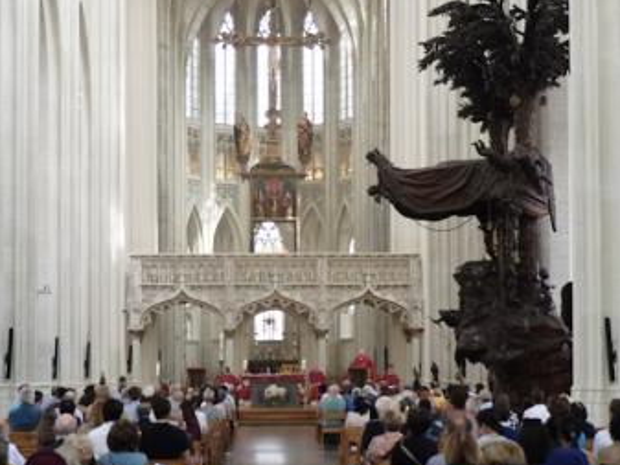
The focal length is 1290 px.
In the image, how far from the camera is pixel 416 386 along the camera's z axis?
87.0 ft

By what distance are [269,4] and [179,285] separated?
27.5 metres

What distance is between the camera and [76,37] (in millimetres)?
28974

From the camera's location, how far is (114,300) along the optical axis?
33.4 metres

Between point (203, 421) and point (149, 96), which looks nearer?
point (203, 421)

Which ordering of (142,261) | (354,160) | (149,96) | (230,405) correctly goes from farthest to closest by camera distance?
(354,160)
(149,96)
(142,261)
(230,405)

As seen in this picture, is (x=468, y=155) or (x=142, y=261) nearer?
(x=468, y=155)

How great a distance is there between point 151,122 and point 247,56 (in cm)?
1810

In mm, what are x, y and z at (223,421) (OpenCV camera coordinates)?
(-1545, 3385, 22883)

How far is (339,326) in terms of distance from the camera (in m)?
55.6

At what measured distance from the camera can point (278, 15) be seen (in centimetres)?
6107

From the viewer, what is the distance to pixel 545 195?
1784 centimetres

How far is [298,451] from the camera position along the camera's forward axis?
24.1 m

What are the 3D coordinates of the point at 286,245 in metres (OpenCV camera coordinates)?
(-1.12, 0.62, 60.03)

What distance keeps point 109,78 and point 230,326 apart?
7354mm

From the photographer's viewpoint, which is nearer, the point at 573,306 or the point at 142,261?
the point at 573,306

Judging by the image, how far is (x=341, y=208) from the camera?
5941 cm

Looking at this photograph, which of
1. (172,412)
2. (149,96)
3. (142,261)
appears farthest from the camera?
(149,96)

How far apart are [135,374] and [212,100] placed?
86.3 ft

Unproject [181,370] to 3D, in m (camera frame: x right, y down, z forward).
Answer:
(-5.10, 5.47, 50.86)

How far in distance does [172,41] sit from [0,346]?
1359 inches

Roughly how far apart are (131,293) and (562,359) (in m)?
19.6

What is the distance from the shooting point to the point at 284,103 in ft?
202
